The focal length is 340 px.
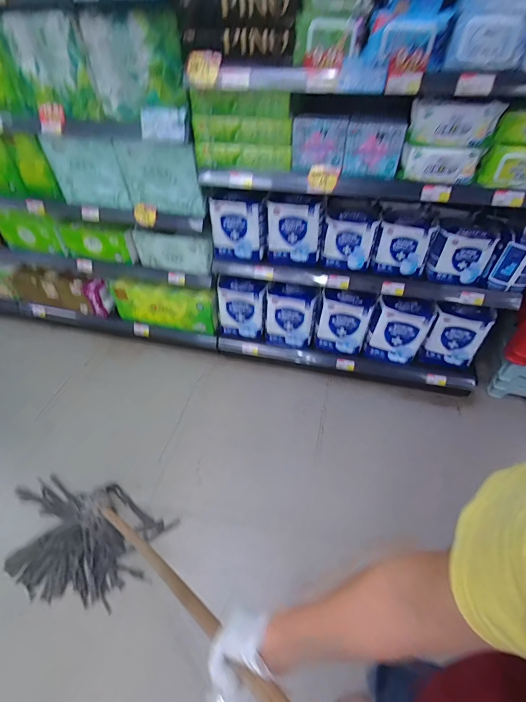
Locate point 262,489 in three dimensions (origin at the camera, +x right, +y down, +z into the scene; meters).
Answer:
(-0.004, 0.712, 1.752)

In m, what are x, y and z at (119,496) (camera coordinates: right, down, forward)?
(-0.579, 0.589, 1.373)

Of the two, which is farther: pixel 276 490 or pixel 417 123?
pixel 276 490

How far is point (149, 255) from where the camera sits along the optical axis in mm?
1675

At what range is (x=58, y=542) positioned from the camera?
1236mm

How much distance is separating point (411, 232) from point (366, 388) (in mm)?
839

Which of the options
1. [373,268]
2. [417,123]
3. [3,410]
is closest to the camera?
[417,123]

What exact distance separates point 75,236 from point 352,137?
1.388 m

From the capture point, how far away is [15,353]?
2.120 metres

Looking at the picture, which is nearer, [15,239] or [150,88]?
[150,88]

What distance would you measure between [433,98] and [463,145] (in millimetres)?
261

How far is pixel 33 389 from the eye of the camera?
7.173 feet

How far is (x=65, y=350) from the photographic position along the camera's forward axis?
7.446 ft

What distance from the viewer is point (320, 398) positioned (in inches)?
73.50

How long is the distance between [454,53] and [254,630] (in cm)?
172.1

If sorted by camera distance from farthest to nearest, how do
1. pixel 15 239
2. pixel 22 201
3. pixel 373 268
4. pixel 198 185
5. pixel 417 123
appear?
pixel 15 239 → pixel 22 201 → pixel 373 268 → pixel 198 185 → pixel 417 123

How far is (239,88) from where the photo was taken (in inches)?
42.67

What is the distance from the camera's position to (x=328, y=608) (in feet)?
1.281

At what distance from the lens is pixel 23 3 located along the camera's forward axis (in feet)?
3.583

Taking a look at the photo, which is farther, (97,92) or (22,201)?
(22,201)

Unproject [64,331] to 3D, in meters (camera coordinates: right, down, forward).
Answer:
(-1.305, -0.126, 2.234)

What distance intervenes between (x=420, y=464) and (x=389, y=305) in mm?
886

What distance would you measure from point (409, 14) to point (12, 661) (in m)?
2.705
